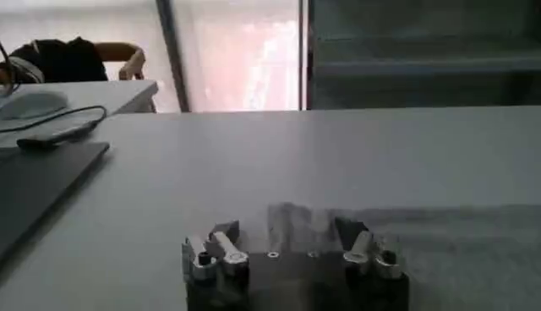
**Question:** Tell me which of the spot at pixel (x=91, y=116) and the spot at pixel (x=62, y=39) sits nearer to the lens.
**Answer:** In the comparison between the spot at pixel (x=91, y=116) and the spot at pixel (x=62, y=39), the closer to the camera is the spot at pixel (x=91, y=116).

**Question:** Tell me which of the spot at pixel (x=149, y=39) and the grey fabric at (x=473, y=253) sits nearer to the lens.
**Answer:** In the comparison between the spot at pixel (x=149, y=39) and the grey fabric at (x=473, y=253), the closer to the camera is the grey fabric at (x=473, y=253).

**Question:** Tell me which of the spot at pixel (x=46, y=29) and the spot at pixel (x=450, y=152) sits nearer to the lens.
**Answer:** In the comparison between the spot at pixel (x=46, y=29) and the spot at pixel (x=450, y=152), the closer to the camera is the spot at pixel (x=450, y=152).

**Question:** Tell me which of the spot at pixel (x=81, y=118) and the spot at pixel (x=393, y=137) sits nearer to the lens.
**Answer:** In the comparison between the spot at pixel (x=81, y=118) and the spot at pixel (x=393, y=137), the closer to the camera is the spot at pixel (x=393, y=137).

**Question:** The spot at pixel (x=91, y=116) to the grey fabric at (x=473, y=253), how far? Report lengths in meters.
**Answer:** Between the spot at pixel (x=91, y=116) and the grey fabric at (x=473, y=253), the distance is 0.530m.

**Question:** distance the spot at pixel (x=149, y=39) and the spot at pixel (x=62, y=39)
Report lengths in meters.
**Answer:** From the spot at pixel (x=149, y=39) to the spot at pixel (x=62, y=39) it is 0.503m.

